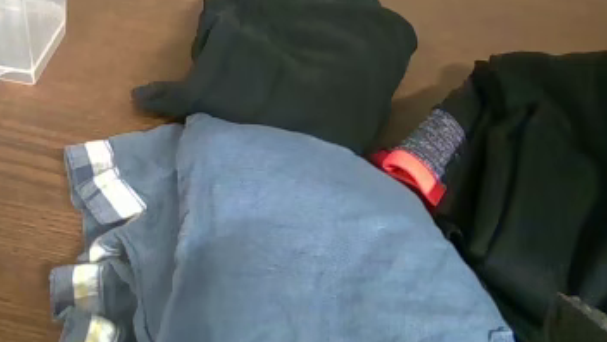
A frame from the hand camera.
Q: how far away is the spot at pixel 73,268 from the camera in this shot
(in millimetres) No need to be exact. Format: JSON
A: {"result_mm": 229}
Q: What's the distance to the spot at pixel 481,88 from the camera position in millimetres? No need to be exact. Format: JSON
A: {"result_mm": 335}
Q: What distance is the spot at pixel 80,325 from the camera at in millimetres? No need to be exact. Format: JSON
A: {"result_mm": 213}
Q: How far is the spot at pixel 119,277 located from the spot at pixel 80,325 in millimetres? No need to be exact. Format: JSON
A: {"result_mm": 24}
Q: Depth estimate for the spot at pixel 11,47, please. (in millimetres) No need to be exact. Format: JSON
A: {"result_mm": 289}
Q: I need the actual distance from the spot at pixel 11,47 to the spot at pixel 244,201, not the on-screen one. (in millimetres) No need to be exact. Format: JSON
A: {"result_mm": 170}
